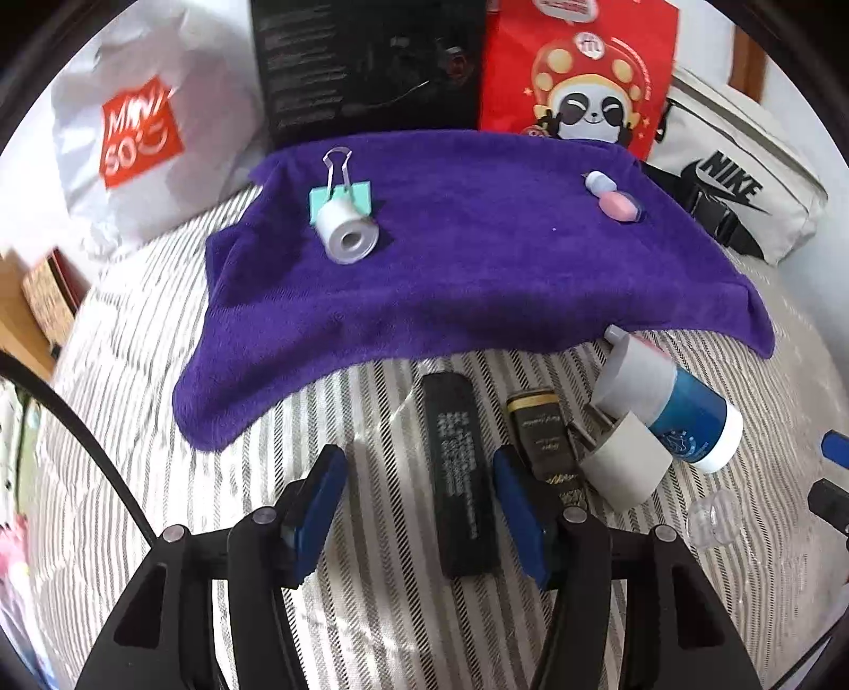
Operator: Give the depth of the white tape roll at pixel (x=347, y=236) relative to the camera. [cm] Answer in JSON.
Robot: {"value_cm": 16.7}
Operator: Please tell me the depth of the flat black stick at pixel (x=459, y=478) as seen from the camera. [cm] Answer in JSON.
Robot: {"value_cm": 11.1}
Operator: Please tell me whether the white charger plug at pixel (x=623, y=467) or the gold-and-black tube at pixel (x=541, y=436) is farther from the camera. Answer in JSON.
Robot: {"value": "gold-and-black tube"}
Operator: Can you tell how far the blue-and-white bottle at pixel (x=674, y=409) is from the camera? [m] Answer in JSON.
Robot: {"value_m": 0.101}
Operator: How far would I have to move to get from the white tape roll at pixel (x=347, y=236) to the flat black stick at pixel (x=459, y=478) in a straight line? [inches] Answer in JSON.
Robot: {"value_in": 5.4}
